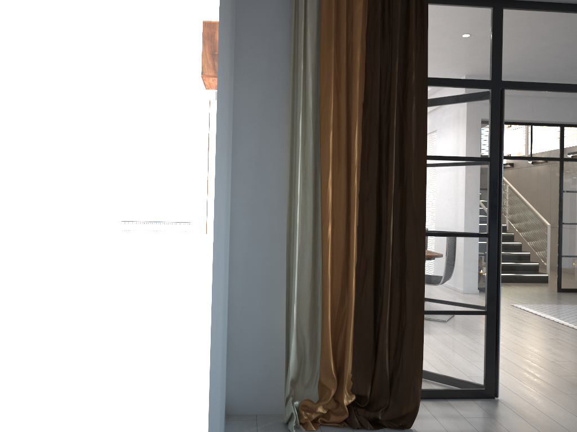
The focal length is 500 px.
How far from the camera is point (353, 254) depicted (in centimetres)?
292

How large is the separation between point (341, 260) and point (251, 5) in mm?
1633

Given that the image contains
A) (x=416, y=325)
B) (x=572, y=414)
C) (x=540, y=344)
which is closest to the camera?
(x=416, y=325)

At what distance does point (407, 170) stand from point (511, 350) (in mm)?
2595

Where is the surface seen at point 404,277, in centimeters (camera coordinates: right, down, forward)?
(68, 44, 293)

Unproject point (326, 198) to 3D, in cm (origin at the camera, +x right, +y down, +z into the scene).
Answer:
(22, -2, 293)

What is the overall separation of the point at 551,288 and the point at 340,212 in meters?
6.89

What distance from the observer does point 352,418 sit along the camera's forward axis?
2.86m

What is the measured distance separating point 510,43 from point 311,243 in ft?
6.40

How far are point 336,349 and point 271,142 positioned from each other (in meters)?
1.30

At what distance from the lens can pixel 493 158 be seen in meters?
3.37

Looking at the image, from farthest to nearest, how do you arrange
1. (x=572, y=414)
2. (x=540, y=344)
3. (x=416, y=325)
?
(x=540, y=344), (x=572, y=414), (x=416, y=325)

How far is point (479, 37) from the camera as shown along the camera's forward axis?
3380mm

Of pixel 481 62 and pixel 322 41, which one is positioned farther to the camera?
pixel 481 62

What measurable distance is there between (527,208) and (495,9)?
287 inches

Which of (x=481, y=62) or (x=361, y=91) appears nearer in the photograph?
(x=361, y=91)

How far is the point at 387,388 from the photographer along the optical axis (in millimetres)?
2893

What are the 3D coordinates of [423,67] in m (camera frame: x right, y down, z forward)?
(0.80, -0.80, 2.97)

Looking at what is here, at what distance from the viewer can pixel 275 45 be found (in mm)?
3043

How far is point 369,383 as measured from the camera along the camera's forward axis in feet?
9.58

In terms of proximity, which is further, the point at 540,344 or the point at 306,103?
the point at 540,344

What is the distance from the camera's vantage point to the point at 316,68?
9.93 feet

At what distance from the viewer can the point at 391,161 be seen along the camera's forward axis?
294cm
